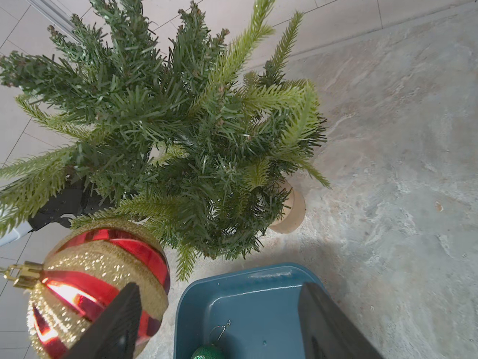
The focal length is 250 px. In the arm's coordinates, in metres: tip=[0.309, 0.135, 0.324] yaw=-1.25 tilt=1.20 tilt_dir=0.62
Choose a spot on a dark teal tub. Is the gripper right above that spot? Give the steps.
Dark teal tub: at (243, 273)
Going straight down, the gripper lands at: (374, 332)
Gap right in the image ≈ -0.142 m
Gap up in the image ≈ 0.066 m
Image right, in the arm's axes = (cos(yaw), sin(yaw)) = (cos(-1.25), sin(-1.25)) = (0.315, -0.949)
Image up, in the arm's axes = (-sin(yaw), cos(yaw)) = (0.949, 0.315)
Move = gap right × image right + gap up × image up = -0.142 × (0.315, -0.949) + 0.066 × (0.949, 0.315) = (0.018, 0.156) m
Goal = tip + move = (0.309, 0.135) + (0.018, 0.156) = (0.327, 0.291) m
Length of the move = √(0.018² + 0.156²) = 0.157 m
Lined up (within 0.02 m)? 0.157 ≥ 0.02, so no
